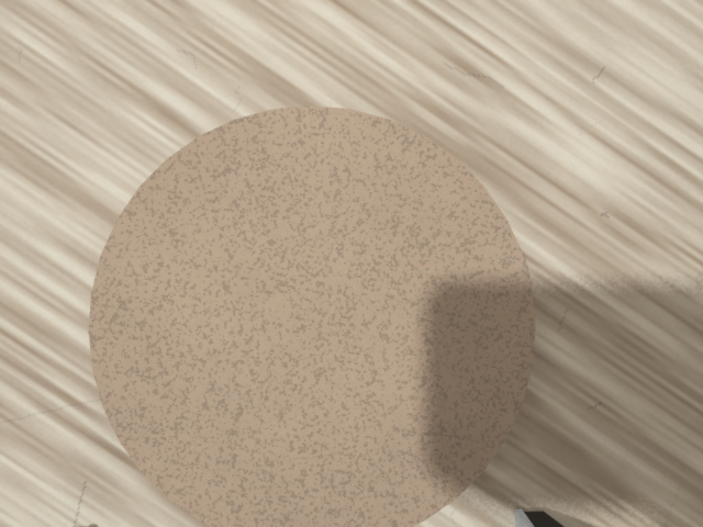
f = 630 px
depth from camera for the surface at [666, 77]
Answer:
About 140 mm.
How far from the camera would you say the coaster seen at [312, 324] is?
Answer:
The coaster seen at [312, 324] sits about 137 mm away.
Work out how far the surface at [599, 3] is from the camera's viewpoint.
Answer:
It's about 140 mm away.
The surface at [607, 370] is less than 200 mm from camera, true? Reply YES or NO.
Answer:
YES
